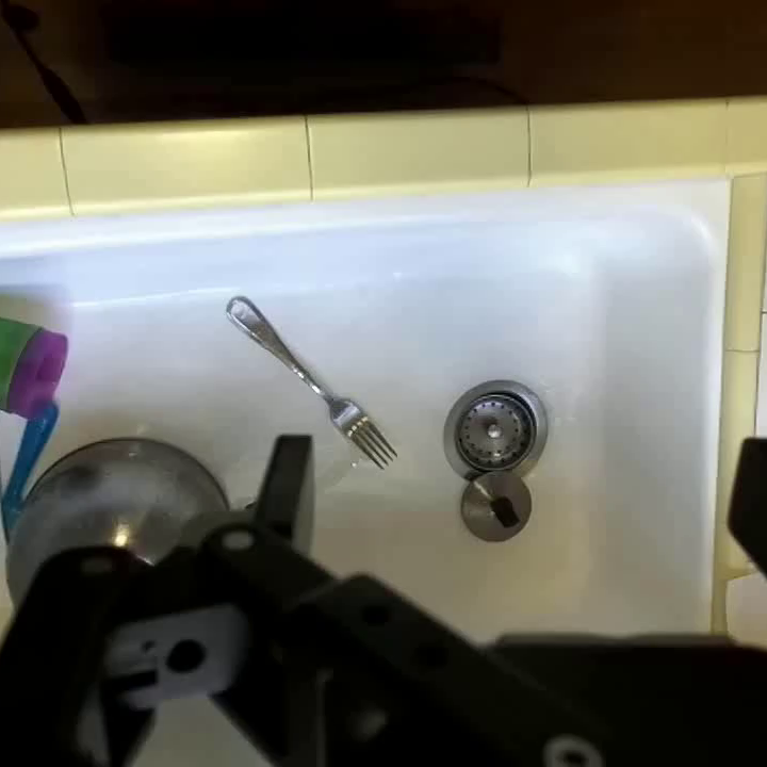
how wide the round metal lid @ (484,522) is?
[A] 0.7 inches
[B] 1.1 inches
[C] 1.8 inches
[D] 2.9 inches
[D] 2.9 inches
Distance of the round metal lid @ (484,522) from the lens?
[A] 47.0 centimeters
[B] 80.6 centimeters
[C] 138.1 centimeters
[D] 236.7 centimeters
[B] 80.6 centimeters
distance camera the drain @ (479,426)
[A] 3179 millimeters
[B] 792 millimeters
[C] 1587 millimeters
[B] 792 millimeters
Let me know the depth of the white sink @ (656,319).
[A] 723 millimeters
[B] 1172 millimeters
[A] 723 millimeters
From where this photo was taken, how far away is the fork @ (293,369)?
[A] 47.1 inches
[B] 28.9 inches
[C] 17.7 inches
[B] 28.9 inches
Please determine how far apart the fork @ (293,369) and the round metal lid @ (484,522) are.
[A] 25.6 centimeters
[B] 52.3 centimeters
[A] 25.6 centimeters
